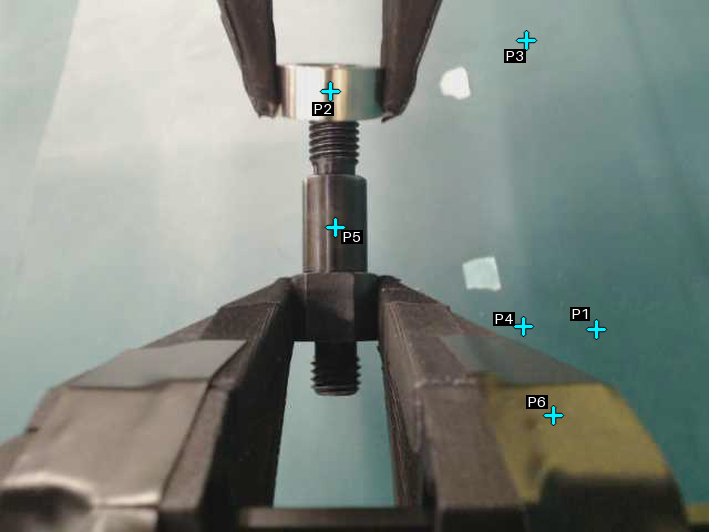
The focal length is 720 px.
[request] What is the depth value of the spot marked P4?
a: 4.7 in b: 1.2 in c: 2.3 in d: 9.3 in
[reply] d
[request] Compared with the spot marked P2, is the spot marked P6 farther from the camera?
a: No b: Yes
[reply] a
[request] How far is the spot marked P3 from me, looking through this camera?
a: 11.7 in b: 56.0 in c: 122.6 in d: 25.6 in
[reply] a
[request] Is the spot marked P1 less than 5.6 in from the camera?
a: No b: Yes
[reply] a
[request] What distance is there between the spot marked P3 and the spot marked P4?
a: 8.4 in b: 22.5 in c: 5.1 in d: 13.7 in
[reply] c
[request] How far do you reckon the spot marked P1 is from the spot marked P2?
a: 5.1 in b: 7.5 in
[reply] a
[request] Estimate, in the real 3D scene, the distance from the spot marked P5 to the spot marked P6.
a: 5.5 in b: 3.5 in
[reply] b
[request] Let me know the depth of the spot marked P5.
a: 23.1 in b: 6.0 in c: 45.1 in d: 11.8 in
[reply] b
